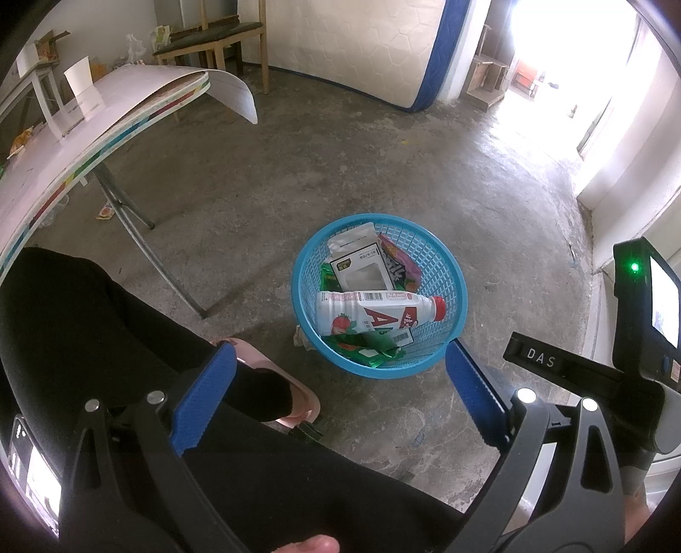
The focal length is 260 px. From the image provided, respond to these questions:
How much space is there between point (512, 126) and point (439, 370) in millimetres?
1544

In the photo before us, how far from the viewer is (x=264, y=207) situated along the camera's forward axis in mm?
728

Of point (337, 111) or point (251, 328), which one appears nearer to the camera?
point (251, 328)

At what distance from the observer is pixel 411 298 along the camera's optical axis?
1.255 feet

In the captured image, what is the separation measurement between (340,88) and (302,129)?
500 millimetres

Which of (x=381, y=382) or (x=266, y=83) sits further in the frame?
(x=266, y=83)

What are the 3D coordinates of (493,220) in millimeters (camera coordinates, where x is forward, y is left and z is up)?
(765, -515, 180)

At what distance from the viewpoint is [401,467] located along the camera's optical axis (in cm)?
44.4

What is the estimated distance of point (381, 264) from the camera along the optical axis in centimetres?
42.5

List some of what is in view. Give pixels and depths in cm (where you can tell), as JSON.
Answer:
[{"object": "mattress", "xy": [362, 47]}, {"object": "concrete floor", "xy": [298, 179], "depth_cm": 78.8}, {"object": "table", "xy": [128, 98]}, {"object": "blue basket", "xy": [379, 294], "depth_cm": 37.8}]

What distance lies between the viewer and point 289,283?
2.058ft

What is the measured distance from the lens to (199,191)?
0.748 m

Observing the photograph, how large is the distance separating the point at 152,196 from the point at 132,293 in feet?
1.247

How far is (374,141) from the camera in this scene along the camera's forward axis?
0.911 m

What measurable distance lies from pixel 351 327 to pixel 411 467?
0.382 meters

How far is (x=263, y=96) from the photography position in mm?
1075

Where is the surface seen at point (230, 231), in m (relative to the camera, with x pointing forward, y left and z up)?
(0.685, 0.315, 0.121)

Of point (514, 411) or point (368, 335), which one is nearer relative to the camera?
point (514, 411)
